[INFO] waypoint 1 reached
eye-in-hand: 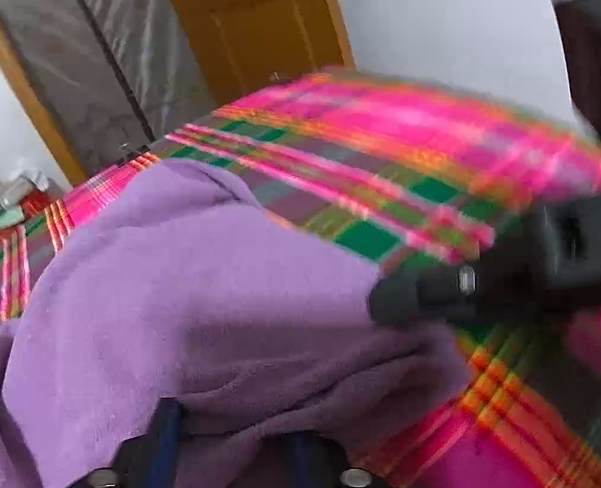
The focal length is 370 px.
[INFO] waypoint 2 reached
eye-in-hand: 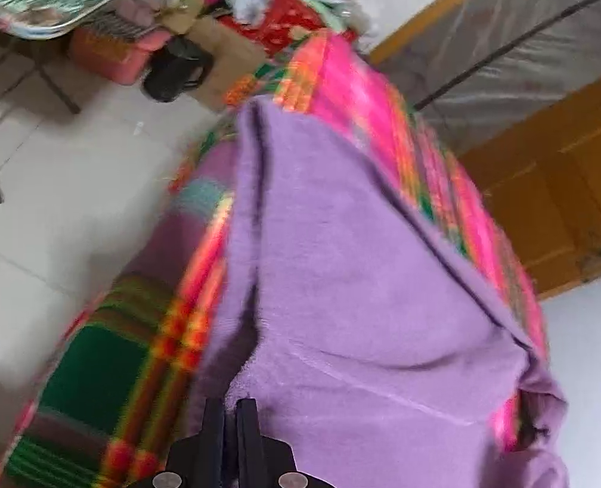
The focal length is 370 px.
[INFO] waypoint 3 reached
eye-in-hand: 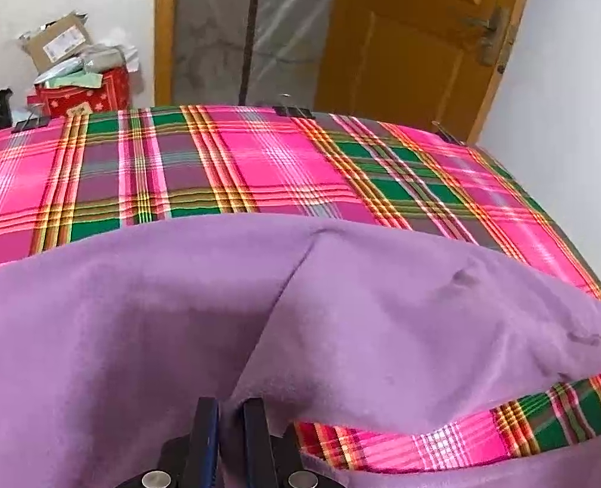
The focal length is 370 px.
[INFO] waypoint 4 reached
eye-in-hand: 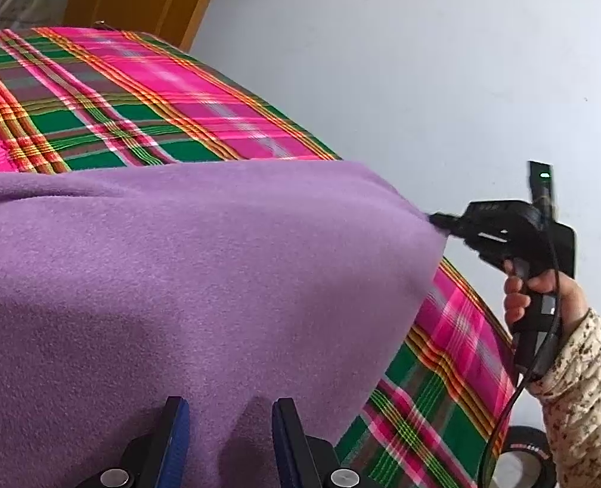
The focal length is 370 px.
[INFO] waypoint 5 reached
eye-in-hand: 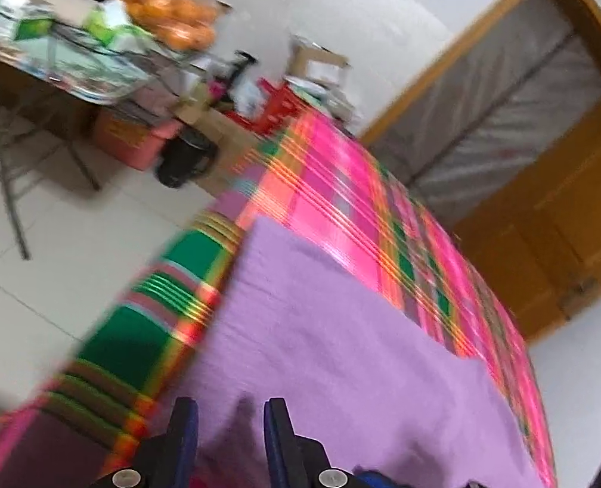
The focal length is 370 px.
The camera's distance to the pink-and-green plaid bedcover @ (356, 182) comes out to 49.6 centimeters.
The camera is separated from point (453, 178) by 195.7 centimeters.
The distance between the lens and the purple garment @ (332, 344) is 19.8 centimeters.
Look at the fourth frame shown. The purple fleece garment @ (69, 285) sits 10.6 centimeters from the camera.
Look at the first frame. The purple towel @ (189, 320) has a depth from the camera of 13.2 centimeters.
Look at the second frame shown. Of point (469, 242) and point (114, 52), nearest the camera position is point (469, 242).
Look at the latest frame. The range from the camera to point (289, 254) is 20.7 centimeters.
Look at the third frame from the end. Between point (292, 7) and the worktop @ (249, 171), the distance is 160.6 centimeters.
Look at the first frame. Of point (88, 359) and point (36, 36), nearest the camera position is point (88, 359).
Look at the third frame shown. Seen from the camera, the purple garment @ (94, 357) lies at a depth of 15.1 centimeters.
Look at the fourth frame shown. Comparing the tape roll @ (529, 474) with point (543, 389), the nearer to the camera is point (543, 389).
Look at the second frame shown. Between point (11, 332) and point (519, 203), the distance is 182.2 centimeters.
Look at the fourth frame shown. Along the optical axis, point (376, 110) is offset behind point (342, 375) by 83.3 centimeters.
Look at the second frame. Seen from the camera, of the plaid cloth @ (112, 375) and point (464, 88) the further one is point (464, 88).
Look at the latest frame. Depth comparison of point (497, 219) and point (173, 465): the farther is point (497, 219).
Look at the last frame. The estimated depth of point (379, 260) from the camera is 37.7 centimeters.
